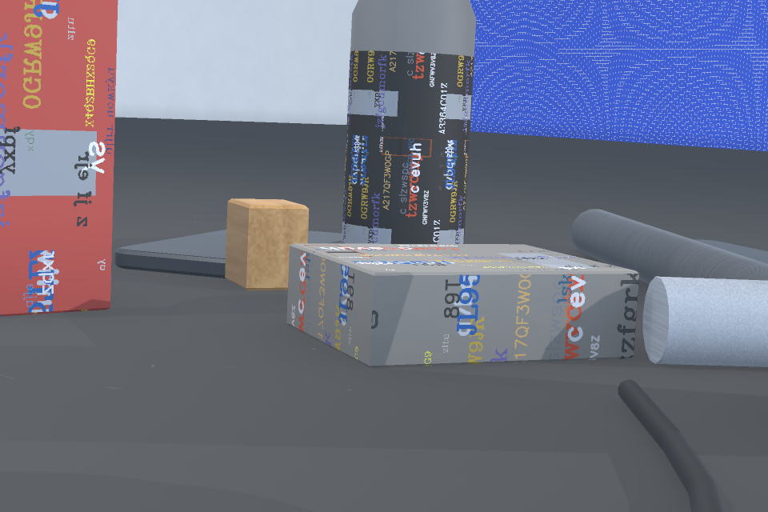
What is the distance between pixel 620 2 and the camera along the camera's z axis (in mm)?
3819

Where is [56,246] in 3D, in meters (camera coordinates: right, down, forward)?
(-0.110, -0.003, 0.446)

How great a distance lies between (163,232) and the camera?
0.726 meters

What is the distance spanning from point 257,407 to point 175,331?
10.6cm

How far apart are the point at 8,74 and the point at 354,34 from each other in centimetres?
17.7

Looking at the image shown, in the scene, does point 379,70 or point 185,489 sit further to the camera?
point 379,70

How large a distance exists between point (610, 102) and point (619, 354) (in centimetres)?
352.8

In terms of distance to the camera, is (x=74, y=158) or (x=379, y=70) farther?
(x=379, y=70)

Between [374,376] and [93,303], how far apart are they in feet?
0.429

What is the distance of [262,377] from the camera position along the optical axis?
0.362 metres

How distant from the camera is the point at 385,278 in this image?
37.9cm

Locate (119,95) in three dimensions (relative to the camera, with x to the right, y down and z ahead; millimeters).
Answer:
(-768, -466, 3868)

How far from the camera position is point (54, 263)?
446 millimetres

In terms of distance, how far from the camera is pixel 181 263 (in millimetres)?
559

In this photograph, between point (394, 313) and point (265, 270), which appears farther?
point (265, 270)

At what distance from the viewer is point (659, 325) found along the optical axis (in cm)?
40.6

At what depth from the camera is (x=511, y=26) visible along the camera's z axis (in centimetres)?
415.7
